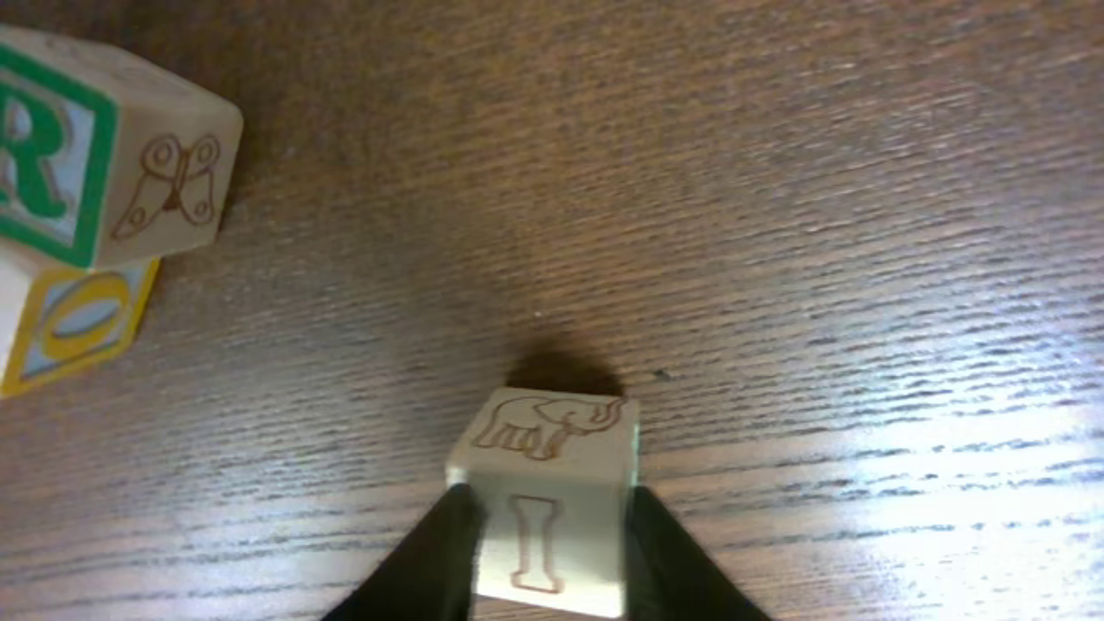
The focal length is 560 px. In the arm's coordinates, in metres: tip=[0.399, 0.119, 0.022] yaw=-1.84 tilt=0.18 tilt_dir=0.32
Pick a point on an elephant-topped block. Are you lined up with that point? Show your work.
Elephant-topped block: at (542, 457)
Where the gripper would land: (545, 514)
Gap right in the image ≈ -0.001 m
Gap up in the image ≈ 0.010 m
Image right, in the arm's axes = (cos(yaw), sin(yaw)) = (cos(-1.84), sin(-1.84)) = (-0.266, -0.964)
Image up, in the arm's axes = (-sin(yaw), cos(yaw)) = (0.964, -0.266)
Move = gap right * image right + gap up * image up = -0.001 * (-0.266, -0.964) + 0.010 * (0.964, -0.266) = (0.010, -0.002) m
New position = tip + move = (0.399, 0.119) + (0.010, -0.002) = (0.409, 0.117) m
Distance to move = sqrt(0.010^2 + (-0.002)^2) = 0.010 m
Lined up (within 0.02 m)? 0.010 < 0.02, so yes
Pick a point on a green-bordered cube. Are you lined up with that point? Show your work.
Green-bordered cube: at (121, 137)
Where the gripper would land: (545, 514)
Gap right in the image ≈ -0.069 m
Gap up in the image ≈ 0.061 m
Image right, in the arm's axes = (cos(yaw), sin(yaw)) = (cos(-1.84), sin(-1.84)) = (-0.266, -0.964)
Image up, in the arm's axes = (-sin(yaw), cos(yaw)) = (0.964, -0.266)
Move = gap right * image right + gap up * image up = -0.069 * (-0.266, -0.964) + 0.061 * (0.964, -0.266) = (0.077, 0.050) m
New position = tip + move = (0.399, 0.119) + (0.077, 0.050) = (0.476, 0.169) m
Distance to move = sqrt(0.077^2 + 0.050^2) = 0.092 m
Lined up (within 0.02 m)? 0.092 >= 0.02, so no
